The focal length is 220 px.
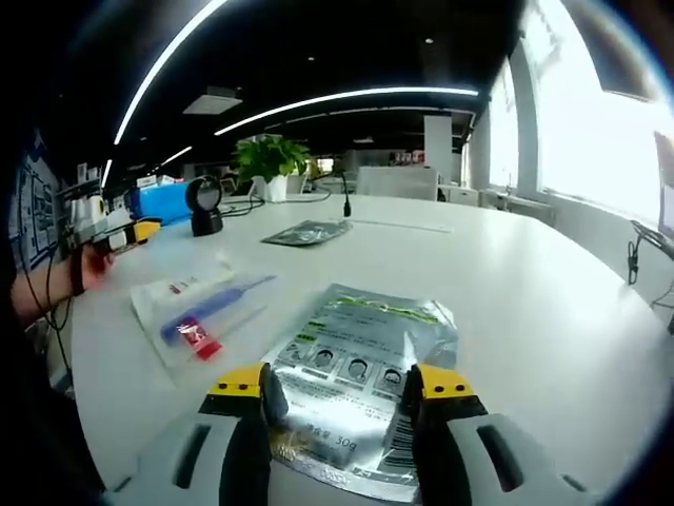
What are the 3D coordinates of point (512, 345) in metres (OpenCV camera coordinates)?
(0.130, 0.068, 0.135)

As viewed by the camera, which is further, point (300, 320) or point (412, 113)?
point (412, 113)

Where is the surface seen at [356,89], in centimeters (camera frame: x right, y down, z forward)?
(11.2, -309.8, 316.9)

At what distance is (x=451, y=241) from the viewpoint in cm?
37.2

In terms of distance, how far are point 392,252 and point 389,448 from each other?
0.271 metres

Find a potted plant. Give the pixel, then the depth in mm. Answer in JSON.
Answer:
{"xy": [269, 158], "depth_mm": 822}

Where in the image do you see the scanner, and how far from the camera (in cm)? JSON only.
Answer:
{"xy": [202, 206], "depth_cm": 41.9}

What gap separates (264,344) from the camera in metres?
0.142

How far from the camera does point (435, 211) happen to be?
0.678 metres

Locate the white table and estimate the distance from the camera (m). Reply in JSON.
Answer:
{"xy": [527, 307], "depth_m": 0.176}

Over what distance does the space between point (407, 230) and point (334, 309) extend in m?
0.307

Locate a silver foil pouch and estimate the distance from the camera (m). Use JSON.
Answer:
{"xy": [363, 353], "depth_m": 0.135}

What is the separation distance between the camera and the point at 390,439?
78 millimetres

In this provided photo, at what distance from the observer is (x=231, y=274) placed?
0.238 m

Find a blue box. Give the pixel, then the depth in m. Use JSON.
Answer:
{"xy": [163, 198], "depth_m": 0.554}

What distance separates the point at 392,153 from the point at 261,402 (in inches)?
239.58

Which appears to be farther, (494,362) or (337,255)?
(337,255)

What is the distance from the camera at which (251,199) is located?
1016mm

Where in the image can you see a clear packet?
(200, 304)

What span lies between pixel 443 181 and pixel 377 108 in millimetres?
2320

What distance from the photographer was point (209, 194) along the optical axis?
0.425 m

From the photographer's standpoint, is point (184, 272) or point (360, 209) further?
point (360, 209)

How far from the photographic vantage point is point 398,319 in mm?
167
